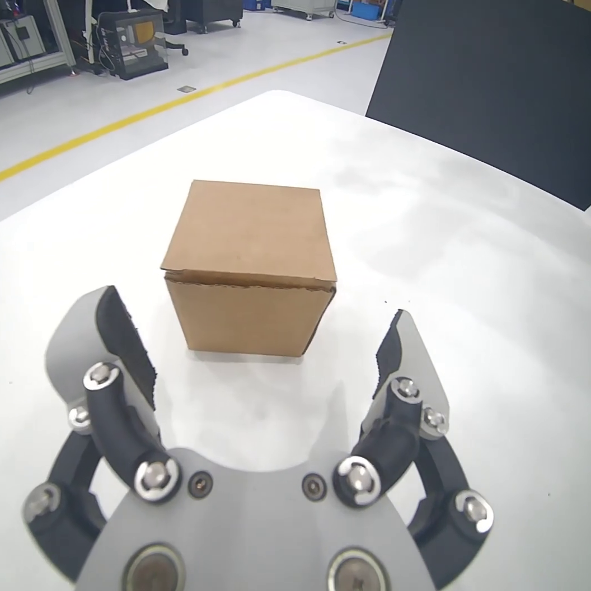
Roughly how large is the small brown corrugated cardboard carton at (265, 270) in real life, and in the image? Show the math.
True size ≈ 8.0 cm
Edge pixels: (163, 263), (335, 275)
Apparent size = √((335 − 163)² + (275 − 263)²) = 172 px
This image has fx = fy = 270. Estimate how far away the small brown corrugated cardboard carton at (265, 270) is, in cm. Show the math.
Depth = focal length × true size ÷ apparent size = 270 × 8.0 ÷ 172 = 12.6 cm
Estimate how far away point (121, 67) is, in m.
2.135
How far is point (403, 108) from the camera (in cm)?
83.4
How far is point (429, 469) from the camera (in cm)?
7.3
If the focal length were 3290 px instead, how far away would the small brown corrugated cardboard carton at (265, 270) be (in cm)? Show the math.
Depth = focal length × true size ÷ apparent size = 3290 × 8.0 ÷ 172 = 153.0 cm
